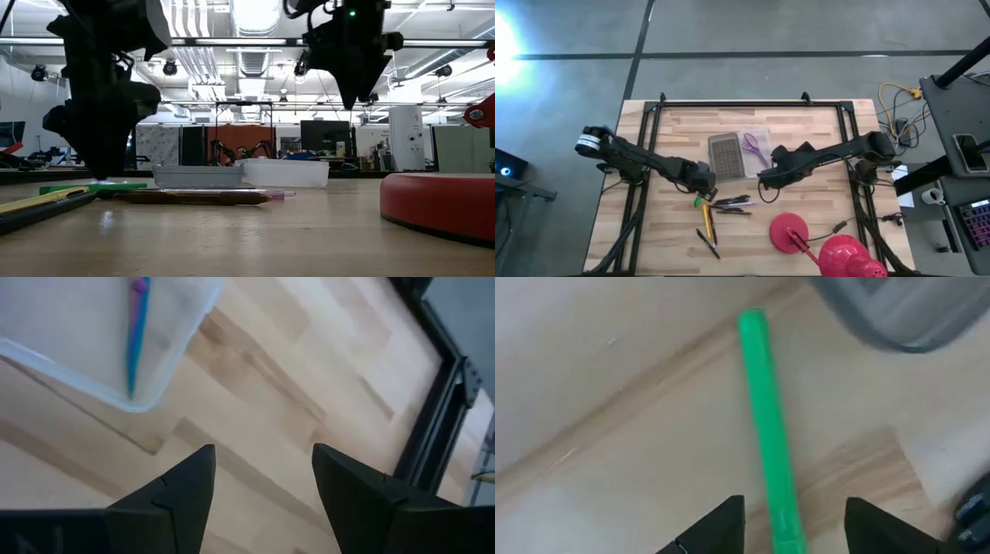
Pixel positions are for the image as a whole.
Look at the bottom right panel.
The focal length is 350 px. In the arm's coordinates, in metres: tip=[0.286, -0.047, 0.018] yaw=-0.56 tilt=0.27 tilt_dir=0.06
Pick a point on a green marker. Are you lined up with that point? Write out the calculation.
Green marker: at (771, 458)
Going straight down, the gripper lands at: (784, 498)
Offset right in the image ~ -0.004 m
Offset up in the image ~ 0.014 m
Image right, in the arm's axes = (cos(yaw), sin(yaw)) = (cos(-0.56), sin(-0.56)) = (0.847, -0.531)
Image up, in the arm's axes = (-sin(yaw), cos(yaw)) = (0.531, 0.847)
Move = offset right * image right + offset up * image up = -0.004 * (0.847, -0.531) + 0.014 * (0.531, 0.847) = (0.004, 0.014) m
New position = tip + move = (0.286, -0.047) + (0.004, 0.014) = (0.290, -0.033) m
Distance to move = sqrt(0.004**2 + 0.014**2) = 0.015 m
Lined up (within 0.02 m)? 0.015 < 0.02, so yes
